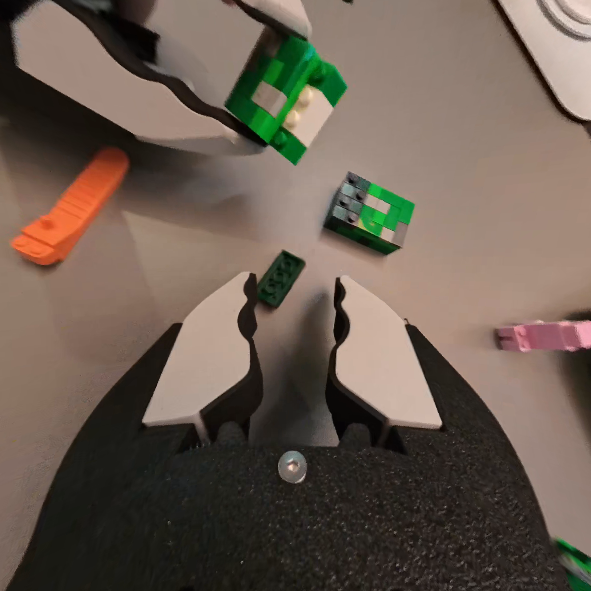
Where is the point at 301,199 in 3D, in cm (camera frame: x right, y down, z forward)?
(0.4, -6.3, 16.2)

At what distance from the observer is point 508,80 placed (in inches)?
8.44

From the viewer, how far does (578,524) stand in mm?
163

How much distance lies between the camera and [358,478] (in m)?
0.048

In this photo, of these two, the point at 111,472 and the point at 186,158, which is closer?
the point at 111,472

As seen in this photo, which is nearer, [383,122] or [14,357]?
[14,357]

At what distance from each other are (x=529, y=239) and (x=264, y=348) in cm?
21.8

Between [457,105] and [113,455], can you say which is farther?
[457,105]

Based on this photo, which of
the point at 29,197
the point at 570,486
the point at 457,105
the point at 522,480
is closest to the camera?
the point at 522,480

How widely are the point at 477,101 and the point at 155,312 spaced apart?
0.291 m

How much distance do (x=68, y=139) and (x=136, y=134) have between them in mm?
73

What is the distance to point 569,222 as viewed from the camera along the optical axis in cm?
20.3

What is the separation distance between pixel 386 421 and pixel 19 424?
0.536 ft

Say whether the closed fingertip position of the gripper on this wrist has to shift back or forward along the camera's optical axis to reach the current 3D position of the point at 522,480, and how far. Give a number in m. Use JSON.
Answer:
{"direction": "back", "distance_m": 0.092}

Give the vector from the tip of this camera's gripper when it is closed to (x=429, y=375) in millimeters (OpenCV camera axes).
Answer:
(39, 33, -71)

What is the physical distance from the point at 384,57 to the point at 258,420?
0.274 m

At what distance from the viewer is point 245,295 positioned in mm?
107

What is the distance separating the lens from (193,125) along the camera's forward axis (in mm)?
102

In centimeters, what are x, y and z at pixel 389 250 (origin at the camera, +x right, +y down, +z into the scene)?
(6.1, -2.9, 16.0)

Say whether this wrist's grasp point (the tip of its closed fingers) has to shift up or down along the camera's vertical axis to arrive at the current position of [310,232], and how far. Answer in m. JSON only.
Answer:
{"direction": "up", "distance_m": 0.031}

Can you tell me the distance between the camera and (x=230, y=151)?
113 mm

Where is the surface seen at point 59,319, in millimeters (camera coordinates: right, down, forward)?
(-120, 12, 126)

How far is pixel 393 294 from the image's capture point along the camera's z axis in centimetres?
16.4

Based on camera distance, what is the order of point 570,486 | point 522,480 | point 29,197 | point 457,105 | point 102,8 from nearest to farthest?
1. point 522,480
2. point 102,8
3. point 29,197
4. point 570,486
5. point 457,105

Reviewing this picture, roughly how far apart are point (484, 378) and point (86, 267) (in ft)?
0.824

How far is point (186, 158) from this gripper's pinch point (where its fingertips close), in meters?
0.100

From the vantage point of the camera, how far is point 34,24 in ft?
0.277
